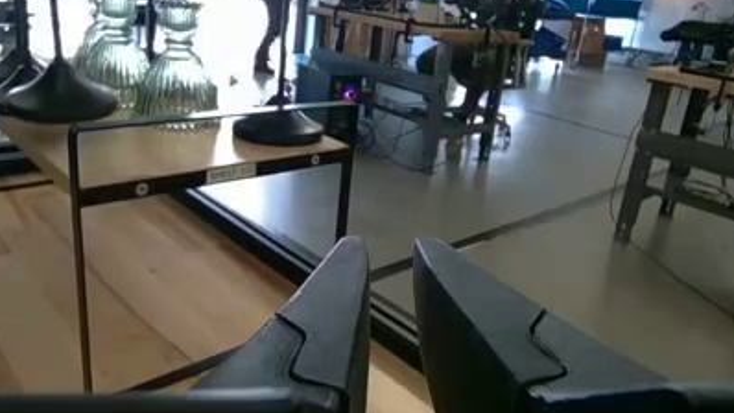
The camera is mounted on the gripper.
| forward gap from fingertips along the gripper's pointing direction to the short black holder at pixel (277, 128) | 12.6 inches |
